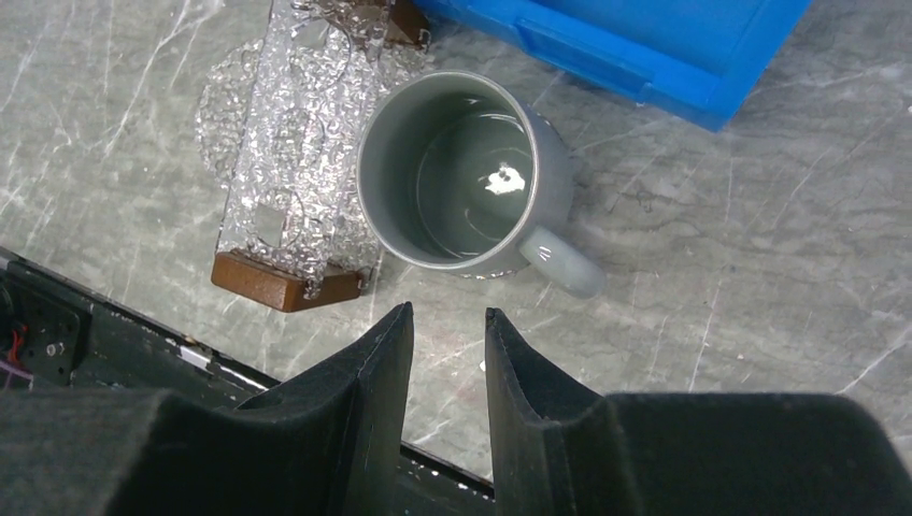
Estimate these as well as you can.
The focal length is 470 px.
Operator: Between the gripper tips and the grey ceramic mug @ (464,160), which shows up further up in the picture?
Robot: the grey ceramic mug @ (464,160)
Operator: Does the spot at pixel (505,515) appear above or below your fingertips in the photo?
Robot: below
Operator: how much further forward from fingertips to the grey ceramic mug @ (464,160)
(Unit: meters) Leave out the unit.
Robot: 0.153
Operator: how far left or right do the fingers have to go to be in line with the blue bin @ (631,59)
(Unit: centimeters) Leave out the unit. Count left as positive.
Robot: -8.4
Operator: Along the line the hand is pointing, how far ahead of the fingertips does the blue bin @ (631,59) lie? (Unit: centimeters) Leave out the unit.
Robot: 12.9
